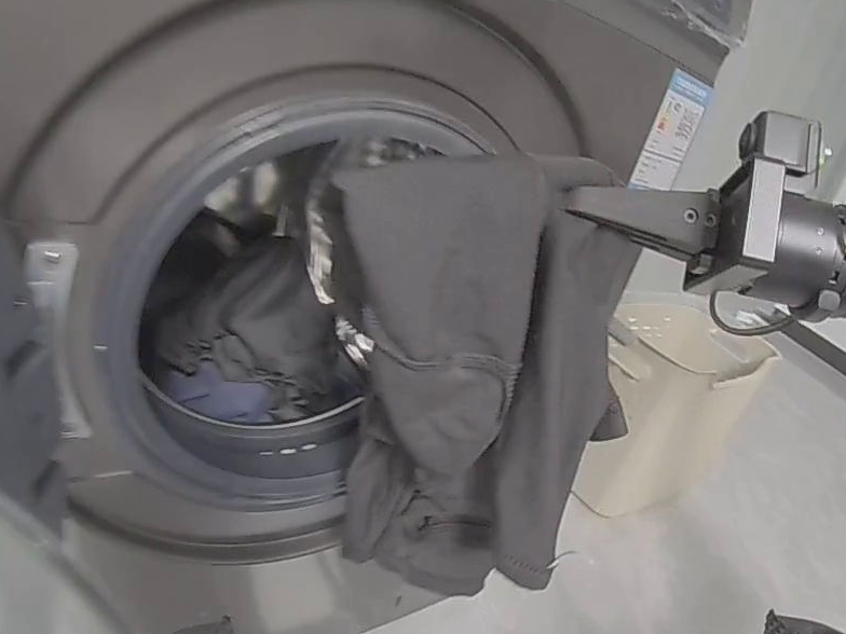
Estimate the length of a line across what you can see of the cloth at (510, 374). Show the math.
Real size ~ 12.2 cm
Edge pixels: (367, 377), (607, 372)
Apparent size = sqrt((607 - 367)**2 + (377 - 372)**2) = 240 px
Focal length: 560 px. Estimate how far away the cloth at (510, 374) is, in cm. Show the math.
Distance = focal length * real size / apparent size = 560 * 12.2 / 240 = 28.5 cm
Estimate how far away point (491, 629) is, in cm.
73.5
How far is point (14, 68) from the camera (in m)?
0.185
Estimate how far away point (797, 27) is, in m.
1.369
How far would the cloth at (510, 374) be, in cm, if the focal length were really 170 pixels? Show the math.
Distance = focal length * real size / apparent size = 170 * 12.2 / 240 = 8.6 cm
